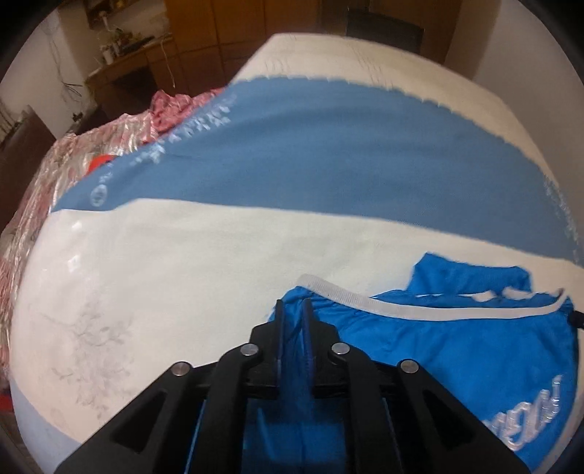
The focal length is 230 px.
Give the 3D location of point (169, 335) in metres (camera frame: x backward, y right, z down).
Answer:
(-0.149, -0.096, 0.071)

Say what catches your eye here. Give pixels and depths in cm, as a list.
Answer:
- bright blue jacket [456,350]: 11.5 cm
- white bed [183,263]: 17.4 cm

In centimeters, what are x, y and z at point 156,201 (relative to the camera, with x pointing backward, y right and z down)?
(-20.1, -14.0, -4.7)

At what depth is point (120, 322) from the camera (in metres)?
0.15

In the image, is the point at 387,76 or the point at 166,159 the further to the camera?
the point at 387,76

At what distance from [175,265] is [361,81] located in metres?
0.42

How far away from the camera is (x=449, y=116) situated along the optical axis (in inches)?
11.41

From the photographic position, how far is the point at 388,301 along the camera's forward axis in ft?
0.47

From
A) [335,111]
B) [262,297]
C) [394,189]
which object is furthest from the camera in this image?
[335,111]

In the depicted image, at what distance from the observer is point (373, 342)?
12.9cm

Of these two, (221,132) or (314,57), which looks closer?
(221,132)

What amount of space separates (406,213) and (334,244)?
8.3cm

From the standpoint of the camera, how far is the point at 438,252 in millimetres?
179

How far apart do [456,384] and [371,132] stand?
0.920 feet

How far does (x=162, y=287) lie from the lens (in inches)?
6.52

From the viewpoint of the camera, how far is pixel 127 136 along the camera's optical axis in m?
0.74

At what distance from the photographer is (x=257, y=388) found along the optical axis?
0.07m

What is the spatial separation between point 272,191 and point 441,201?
0.18m
